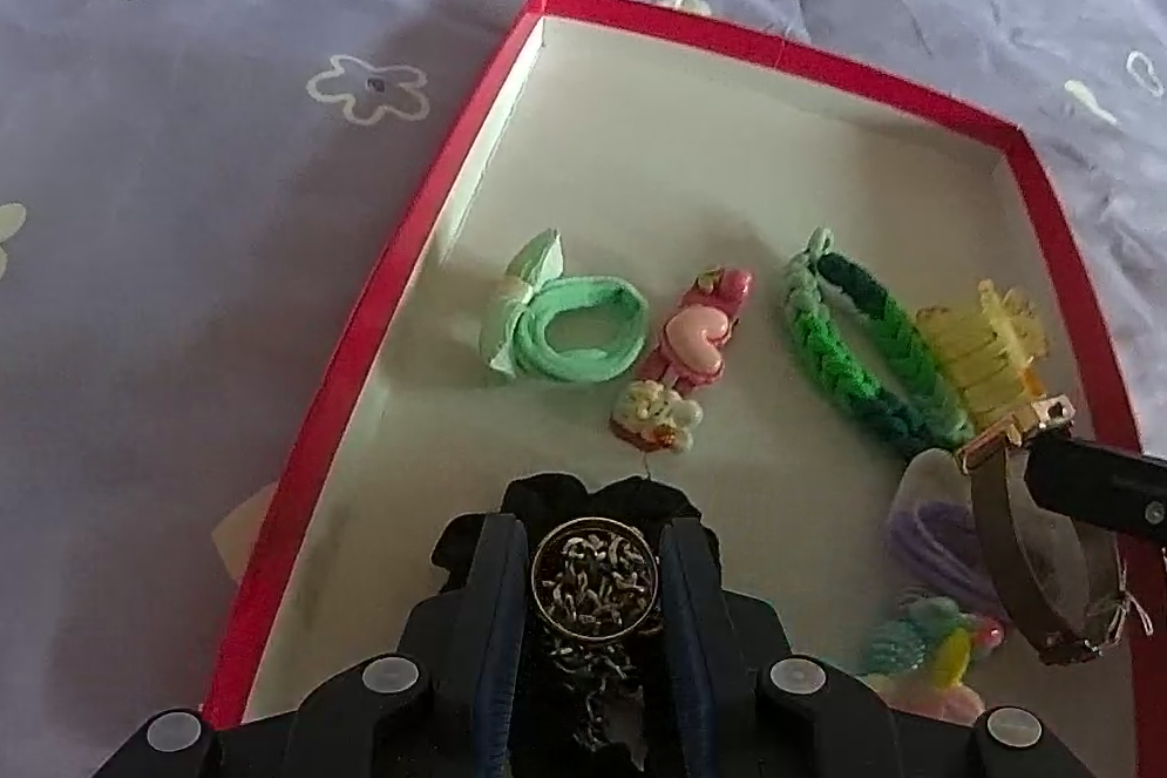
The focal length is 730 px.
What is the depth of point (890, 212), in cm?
24.7
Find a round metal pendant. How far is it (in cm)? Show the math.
Position in the image: (595, 567)
Edges: (594, 516), (594, 644)
Span in pixels = 644 - 516 = 128 px
True span ≈ 2.3 cm
Distance = focal length * true span / span in pixels = 730 * 2.3 / 128 = 13.1 cm
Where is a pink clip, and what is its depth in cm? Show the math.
Position in the image: (653, 413)
Edges: (654, 342), (722, 371)
Span in pixels = sqrt((722 - 654)^2 + (371 - 342)^2) = 74 px
True span ≈ 1.9 cm
Distance = focal length * true span / span in pixels = 730 * 1.9 / 74 = 18.7 cm
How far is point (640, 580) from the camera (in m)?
0.121
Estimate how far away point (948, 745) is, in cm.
6.7
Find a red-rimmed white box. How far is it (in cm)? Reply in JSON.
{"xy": [679, 143], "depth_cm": 24.7}
